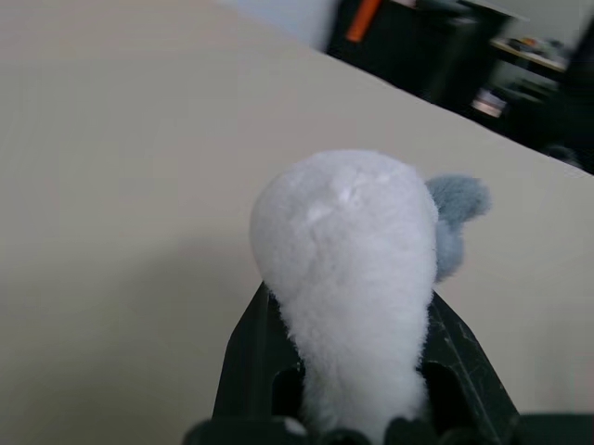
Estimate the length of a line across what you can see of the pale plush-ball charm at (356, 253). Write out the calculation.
Physical span ≈ 5.2 cm
Edges: (305, 417), (387, 156)
Apparent span = sqrt((387 - 305)^2 + (417 - 156)^2) = 274 px
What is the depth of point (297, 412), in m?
0.062
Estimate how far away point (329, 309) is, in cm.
6.1
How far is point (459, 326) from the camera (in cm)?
6.6
